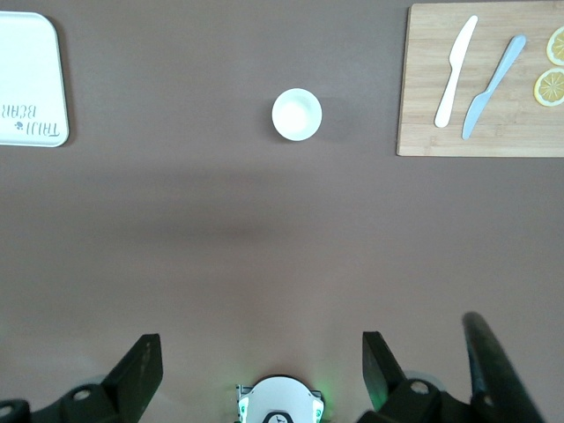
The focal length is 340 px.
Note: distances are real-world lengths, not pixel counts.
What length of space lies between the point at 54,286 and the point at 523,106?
953 millimetres

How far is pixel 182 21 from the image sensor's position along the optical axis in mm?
563

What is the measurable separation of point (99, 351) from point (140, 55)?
2.029 feet

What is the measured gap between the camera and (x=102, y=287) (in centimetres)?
70.2

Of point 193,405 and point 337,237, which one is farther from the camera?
point 193,405

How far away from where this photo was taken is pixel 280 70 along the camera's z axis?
0.58 metres

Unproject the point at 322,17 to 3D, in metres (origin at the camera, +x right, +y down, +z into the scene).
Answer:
(0.062, -0.319, 0.552)

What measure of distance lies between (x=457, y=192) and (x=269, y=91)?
0.38m

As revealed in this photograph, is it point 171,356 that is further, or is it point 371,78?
point 171,356

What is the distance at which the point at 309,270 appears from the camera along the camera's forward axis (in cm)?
67.0

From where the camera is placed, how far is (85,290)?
0.71 m

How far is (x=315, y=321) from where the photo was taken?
699mm

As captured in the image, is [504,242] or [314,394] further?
[314,394]

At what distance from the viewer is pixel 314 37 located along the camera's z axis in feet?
1.84

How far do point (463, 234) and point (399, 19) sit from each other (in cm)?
39.4

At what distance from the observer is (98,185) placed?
2.117ft

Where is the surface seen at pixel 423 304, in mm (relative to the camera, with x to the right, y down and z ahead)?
(278, 183, 678)
